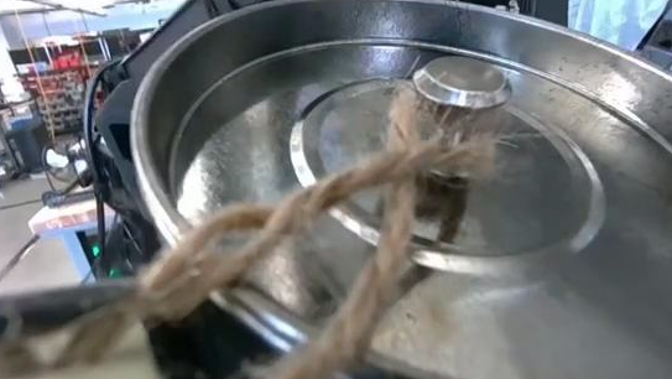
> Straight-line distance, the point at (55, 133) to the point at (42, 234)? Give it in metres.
3.92
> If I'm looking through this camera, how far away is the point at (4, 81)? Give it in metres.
4.31
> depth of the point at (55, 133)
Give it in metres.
4.58
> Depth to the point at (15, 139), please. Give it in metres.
4.41
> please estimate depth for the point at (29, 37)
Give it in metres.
4.30
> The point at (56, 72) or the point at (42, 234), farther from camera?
point at (56, 72)
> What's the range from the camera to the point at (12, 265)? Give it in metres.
2.84
